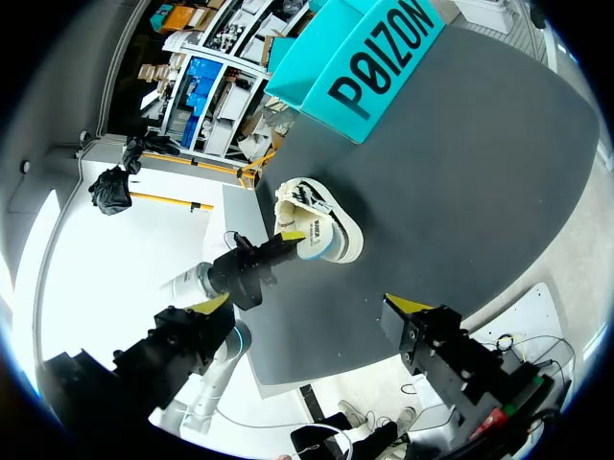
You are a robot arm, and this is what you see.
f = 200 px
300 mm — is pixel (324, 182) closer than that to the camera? no
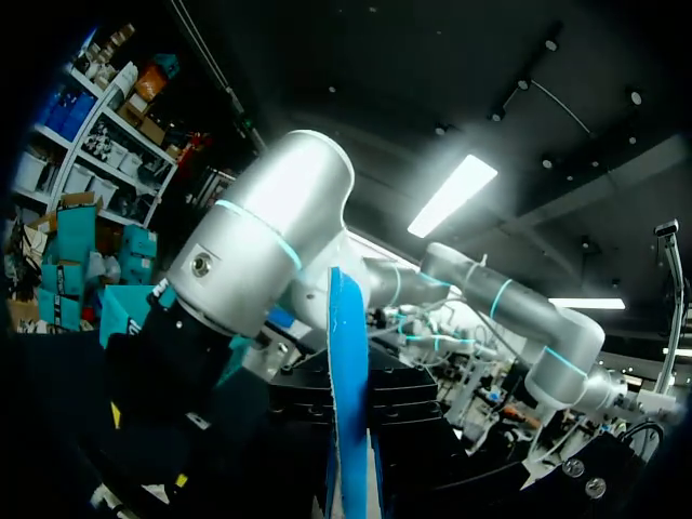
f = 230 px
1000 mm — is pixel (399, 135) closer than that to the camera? no
